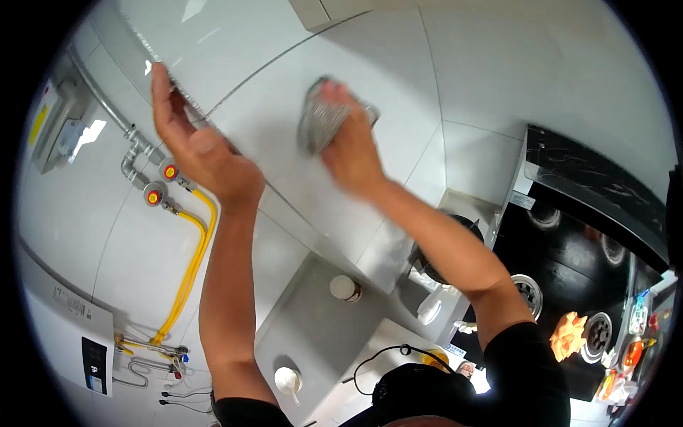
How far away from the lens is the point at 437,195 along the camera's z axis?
2.822 ft

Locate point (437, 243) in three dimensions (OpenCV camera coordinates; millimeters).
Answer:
(132, 35, 317)

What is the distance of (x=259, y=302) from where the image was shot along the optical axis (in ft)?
2.883

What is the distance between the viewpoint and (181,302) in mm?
543

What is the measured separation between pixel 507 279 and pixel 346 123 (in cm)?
33.6

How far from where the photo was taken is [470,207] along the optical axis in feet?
2.751

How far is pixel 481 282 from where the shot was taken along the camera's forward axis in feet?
0.941

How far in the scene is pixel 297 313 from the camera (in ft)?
2.906

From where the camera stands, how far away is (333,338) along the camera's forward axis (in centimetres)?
79.5

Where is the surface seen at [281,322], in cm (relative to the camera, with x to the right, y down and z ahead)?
(-32.2, 46.4, 88.5)

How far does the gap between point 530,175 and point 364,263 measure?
43.6 centimetres

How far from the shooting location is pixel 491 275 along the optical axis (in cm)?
28.3

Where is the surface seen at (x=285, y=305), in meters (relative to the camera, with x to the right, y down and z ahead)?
(-0.305, 0.389, 0.918)

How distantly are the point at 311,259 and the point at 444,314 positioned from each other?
0.623 meters

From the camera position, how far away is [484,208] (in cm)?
81.1

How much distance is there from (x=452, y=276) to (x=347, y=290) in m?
0.508
